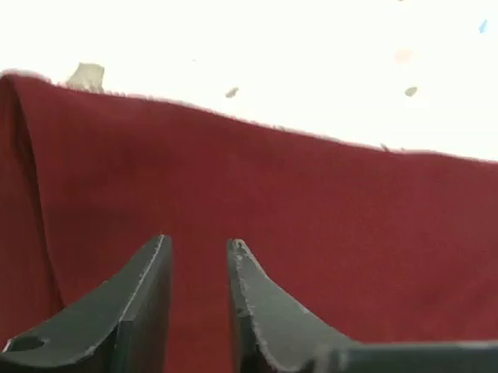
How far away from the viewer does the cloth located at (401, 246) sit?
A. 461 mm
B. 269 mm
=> B.
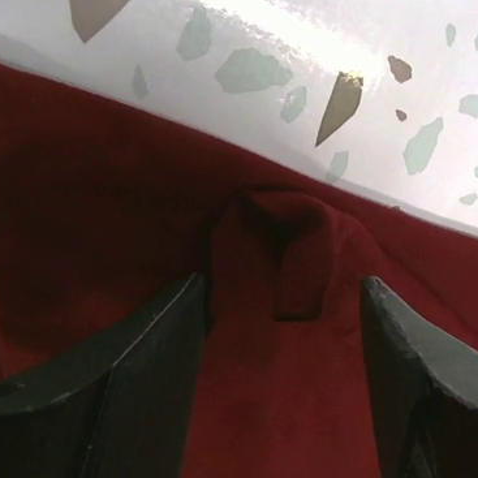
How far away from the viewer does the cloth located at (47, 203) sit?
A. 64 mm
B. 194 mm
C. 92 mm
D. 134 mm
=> D.
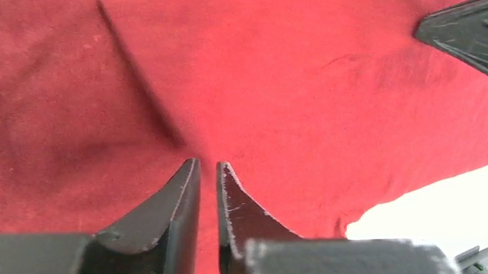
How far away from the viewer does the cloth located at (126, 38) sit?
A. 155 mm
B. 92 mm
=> A.
